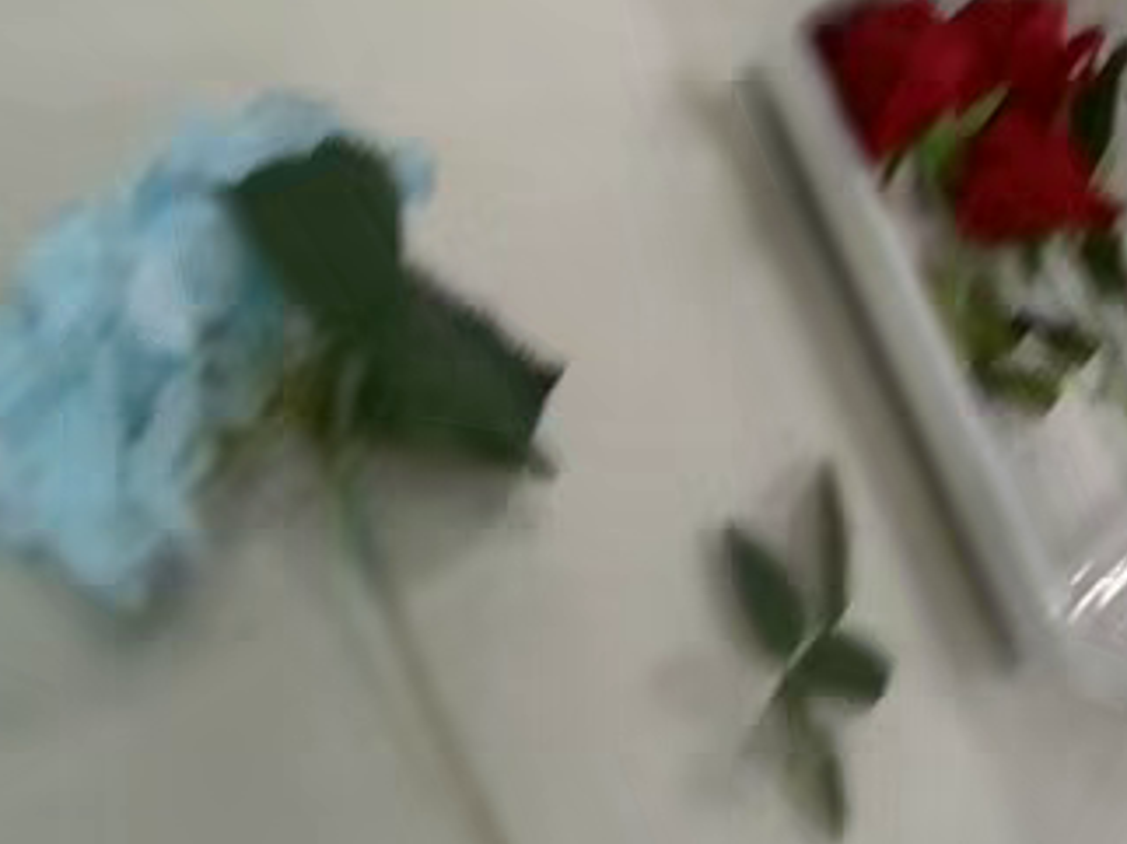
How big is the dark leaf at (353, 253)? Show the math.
Physical size ≈ 4.8 cm
Opposite edges: (287, 158), (393, 310)
Size in the image = √((393 − 287)² + (310 − 158)²) = 185 px
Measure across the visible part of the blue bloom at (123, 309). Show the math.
Physical size ≈ 7.3 cm
Opposite edges: (27, 263), (279, 384)
Size in the image = √((279 − 27)² + (384 − 263)²) = 280 px
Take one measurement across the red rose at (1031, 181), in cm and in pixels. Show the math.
Physical size ≈ 6.6 cm
Opposite edges: (1023, 108), (1039, 240)
Size in the image = √((1039 − 1023)² + (240 − 108)²) = 133 px
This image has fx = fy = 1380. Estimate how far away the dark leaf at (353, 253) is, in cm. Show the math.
Distance = focal length × physical size / size in the image = 1380 × 4.8 / 185 = 35.8 cm
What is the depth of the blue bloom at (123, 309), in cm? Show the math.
Distance = focal length × physical size / size in the image = 1380 × 7.3 / 280 = 36.0 cm
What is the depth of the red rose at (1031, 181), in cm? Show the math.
Distance = focal length × physical size / size in the image = 1380 × 6.6 / 133 = 68.5 cm
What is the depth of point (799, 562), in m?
0.560
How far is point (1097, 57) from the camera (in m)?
0.705
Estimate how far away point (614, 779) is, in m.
0.467
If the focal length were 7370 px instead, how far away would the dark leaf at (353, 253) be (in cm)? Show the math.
Distance = focal length × physical size / size in the image = 7370 × 4.8 / 185 = 191.2 cm
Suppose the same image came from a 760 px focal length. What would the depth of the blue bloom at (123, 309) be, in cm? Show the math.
Distance = focal length × physical size / size in the image = 760 × 7.3 / 280 = 19.8 cm
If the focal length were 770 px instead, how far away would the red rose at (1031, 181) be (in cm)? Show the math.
Distance = focal length × physical size / size in the image = 770 × 6.6 / 133 = 38.2 cm
